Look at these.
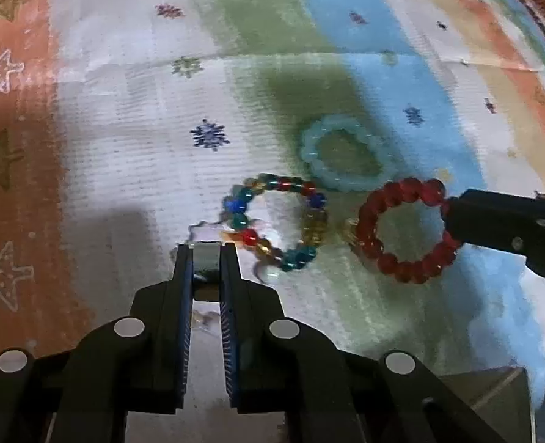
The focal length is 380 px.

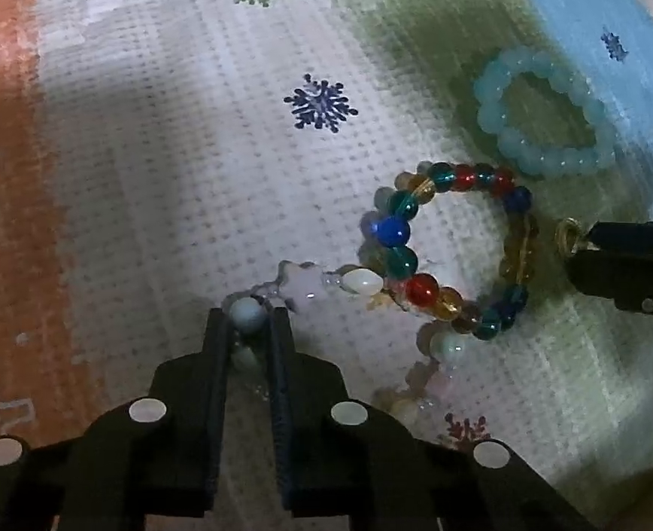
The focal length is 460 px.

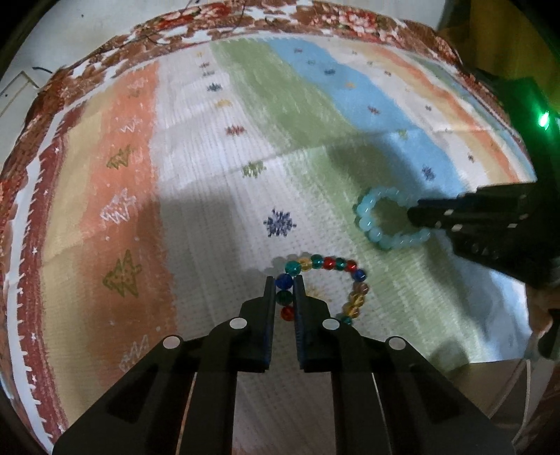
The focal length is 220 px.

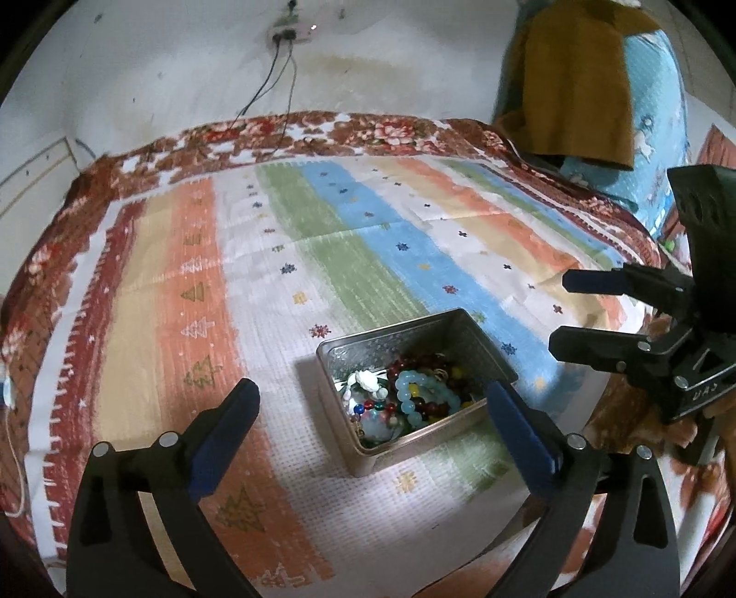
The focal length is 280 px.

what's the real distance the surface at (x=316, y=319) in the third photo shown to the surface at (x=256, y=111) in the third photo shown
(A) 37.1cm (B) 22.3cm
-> B
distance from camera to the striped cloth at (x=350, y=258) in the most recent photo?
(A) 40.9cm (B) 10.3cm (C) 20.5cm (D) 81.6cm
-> A
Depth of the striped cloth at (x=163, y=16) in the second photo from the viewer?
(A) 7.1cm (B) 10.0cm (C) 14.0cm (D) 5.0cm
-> C
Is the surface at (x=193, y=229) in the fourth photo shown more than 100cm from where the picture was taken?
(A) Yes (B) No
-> B
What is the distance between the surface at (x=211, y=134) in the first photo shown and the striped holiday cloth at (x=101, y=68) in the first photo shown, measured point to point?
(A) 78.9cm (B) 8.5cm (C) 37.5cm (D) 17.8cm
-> B
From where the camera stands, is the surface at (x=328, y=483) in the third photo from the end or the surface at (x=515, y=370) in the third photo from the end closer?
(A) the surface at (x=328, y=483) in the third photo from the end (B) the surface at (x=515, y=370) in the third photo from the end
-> A
